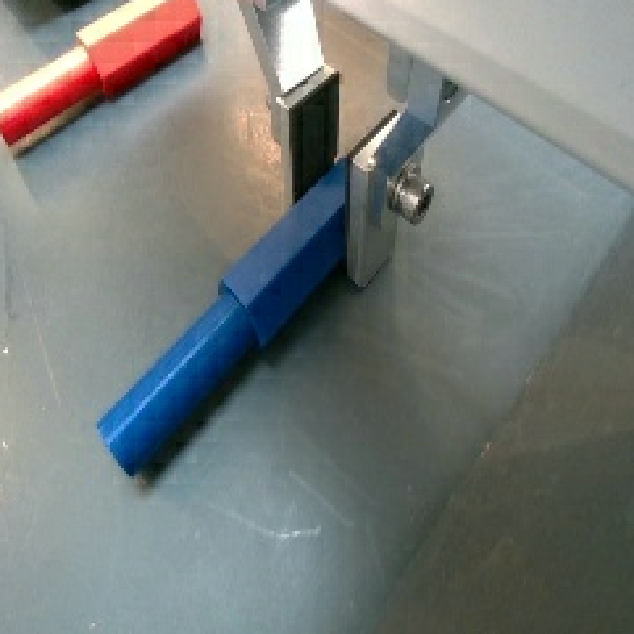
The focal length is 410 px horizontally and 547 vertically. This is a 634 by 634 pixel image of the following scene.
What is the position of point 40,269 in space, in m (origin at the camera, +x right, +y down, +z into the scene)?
(-0.103, -0.013, 0.151)

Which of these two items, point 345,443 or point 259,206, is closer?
point 345,443

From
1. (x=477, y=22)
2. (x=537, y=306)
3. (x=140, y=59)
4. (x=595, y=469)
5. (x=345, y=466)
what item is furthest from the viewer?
(x=140, y=59)

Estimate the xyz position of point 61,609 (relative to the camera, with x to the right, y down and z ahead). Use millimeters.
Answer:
(-65, 56, 104)

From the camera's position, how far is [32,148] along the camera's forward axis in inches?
7.14

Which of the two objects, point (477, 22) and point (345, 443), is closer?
point (477, 22)

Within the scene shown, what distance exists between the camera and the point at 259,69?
0.20 m

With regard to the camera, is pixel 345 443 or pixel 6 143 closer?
pixel 345 443

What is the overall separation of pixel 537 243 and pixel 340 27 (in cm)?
13.3

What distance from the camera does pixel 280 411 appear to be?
124 millimetres

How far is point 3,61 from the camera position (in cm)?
21.2

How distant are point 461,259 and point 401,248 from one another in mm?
22

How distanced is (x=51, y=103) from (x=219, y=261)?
101 mm

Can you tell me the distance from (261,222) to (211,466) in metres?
0.07

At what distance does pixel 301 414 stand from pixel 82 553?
6.5cm

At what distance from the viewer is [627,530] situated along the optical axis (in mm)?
73

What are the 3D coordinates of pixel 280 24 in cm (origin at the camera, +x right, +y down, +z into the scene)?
(-1.1, -6.8, 12.7)

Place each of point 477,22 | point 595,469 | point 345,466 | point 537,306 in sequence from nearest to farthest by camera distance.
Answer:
point 477,22 < point 595,469 < point 345,466 < point 537,306

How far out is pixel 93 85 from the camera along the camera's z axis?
7.32 inches

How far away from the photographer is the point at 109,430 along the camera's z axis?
0.390 ft

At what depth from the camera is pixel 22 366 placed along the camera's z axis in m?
0.13

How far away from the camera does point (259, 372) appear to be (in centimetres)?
13.0

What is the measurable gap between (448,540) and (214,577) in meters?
0.06
